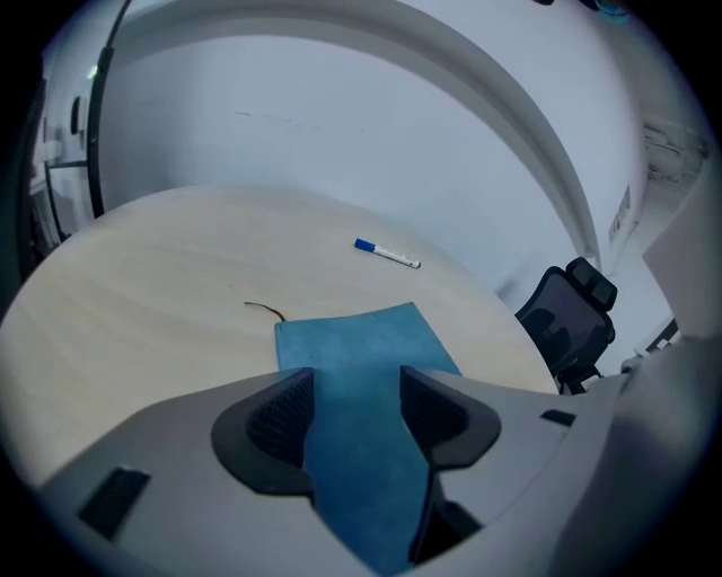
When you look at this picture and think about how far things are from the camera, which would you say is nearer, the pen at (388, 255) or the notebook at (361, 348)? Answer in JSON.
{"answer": "notebook"}
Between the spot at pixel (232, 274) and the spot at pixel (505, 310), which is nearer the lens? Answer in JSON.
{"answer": "spot at pixel (232, 274)"}
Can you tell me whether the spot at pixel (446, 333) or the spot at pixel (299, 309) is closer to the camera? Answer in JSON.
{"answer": "spot at pixel (299, 309)"}
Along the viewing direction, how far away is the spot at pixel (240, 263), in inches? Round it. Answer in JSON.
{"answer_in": 7}
